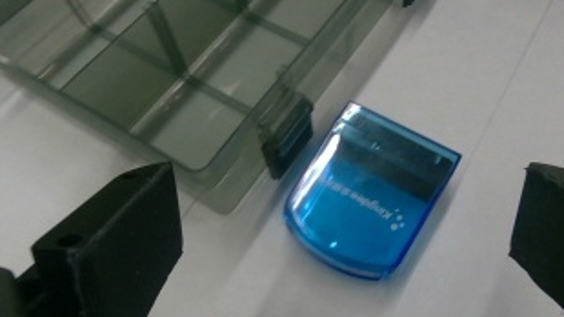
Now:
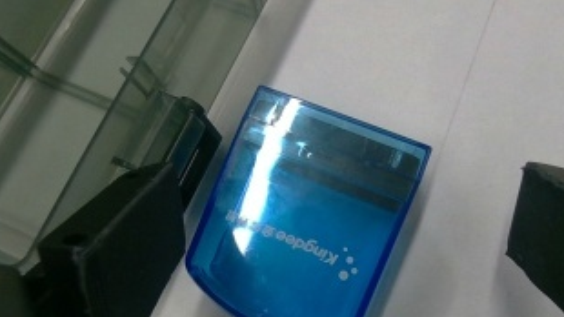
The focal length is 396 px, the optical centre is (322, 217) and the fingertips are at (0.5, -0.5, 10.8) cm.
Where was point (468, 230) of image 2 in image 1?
[481, 224]
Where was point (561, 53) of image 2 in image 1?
[557, 117]
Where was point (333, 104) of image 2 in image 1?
[397, 121]
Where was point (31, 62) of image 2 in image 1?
[185, 68]
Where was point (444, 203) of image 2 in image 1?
[465, 203]
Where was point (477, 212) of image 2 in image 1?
[489, 213]
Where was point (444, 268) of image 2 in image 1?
[461, 248]
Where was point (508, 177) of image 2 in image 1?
[513, 193]
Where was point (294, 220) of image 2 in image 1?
[364, 187]
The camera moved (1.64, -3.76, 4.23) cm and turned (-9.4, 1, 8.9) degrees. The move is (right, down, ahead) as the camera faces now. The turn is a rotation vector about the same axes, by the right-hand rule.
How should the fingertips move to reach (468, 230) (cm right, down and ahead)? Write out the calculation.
Match in image 1: (481, 224)
Lens distortion: small
With the camera's turn undone = (481, 224) rotated by (9.4, -1, -8.9) degrees = (470, 135)
Parallax in y = 135 - 230 = -95 px
Pixels from centre = 135 - 217 = -82 px
Depth = (focal length * move down - pixels from centre * move ahead) / parallax = (396 * (-3.76) - (-82) * 4.23) / (-95) = (-1488.96 - (-346.86)) / (-95) = -1142.1 / (-95) = 12.0 cm
Right of the camera = (x - centre x) * depth / focal length = (468 - 322) * 12.0 / 396 = 4.4 cm
Down from the camera = (y - centre y) * depth / focal length = (230 - 217) * 12.0 / 396 = 0.4 cm
From the fingertips = (right, down, depth) - fingertips = (4.4, 0.4, 12.0) - (0.5, -0.5, 10.8) = (3.9, 0.9, 1.2) cm
Between the fingers? maybe
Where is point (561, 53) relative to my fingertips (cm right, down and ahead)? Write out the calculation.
Match in image 1: (557, 117)
Lens distortion: small
With the camera's turn undone = (557, 117) rotated by (9.4, -1, -8.9) degrees = (538, 8)
Parallax in y = 8 - 53 = -45 px
Pixels from centre = 8 - 217 = -209 px
Depth = (focal length * move down - pixels from centre * move ahead) / parallax = (396 * (-3.76) - (-209) * 4.23) / (-45) = (-1488.96 - (-884.07)) / (-45) = -604.89 / (-45) = 13.4 cm
Right of the camera = (x - centre x) * depth / focal length = (561 - 322) * 13.4 / 396 = 8.1 cm
Down from the camera = (y - centre y) * depth / focal length = (53 - 217) * 13.4 / 396 = -5.5 cm
From the fingertips = (right, down, depth) - fingertips = (8.1, -5.5, 13.4) - (0.5, -0.5, 10.8) = (7.6, -5.0, 2.6) cm
Between the fingers? no
